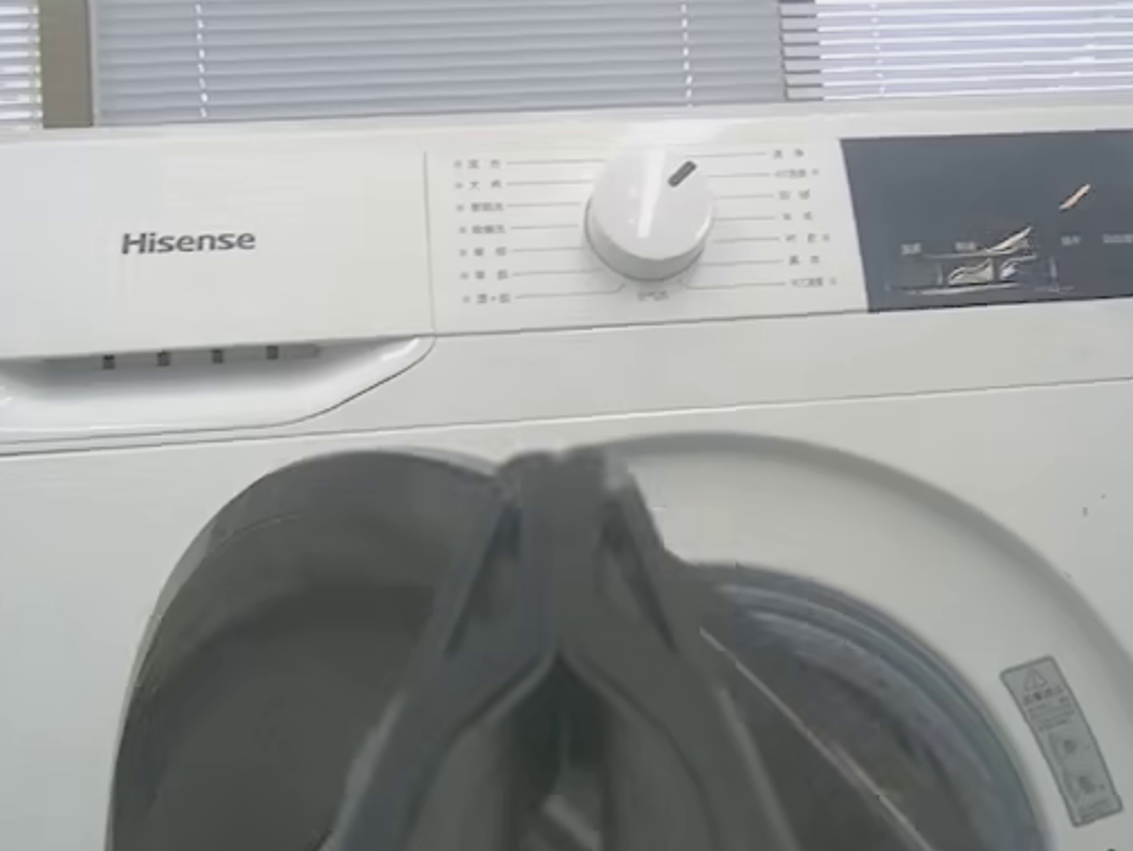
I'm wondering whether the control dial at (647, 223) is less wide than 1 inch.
no
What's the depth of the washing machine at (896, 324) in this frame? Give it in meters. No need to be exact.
Its depth is about 0.49 meters.
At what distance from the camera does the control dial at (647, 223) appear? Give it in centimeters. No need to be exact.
Depth: 47 centimeters.
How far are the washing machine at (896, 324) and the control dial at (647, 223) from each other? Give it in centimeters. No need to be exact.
Best guess: 12 centimeters.
